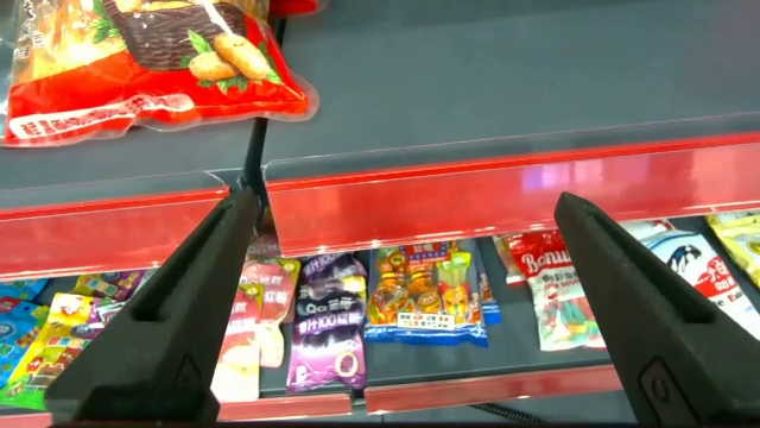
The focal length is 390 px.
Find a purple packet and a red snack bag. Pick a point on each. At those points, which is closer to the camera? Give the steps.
Purple packet: at (325, 350), depth ≈ 48.7 cm
Red snack bag: at (162, 64), depth ≈ 19.3 cm
Depths: 19.3 < 48.7
Closer: red snack bag
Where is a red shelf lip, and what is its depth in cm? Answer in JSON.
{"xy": [423, 396], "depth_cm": 46.6}
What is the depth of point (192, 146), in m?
0.180
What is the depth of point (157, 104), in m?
0.193
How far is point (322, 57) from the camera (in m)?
0.236
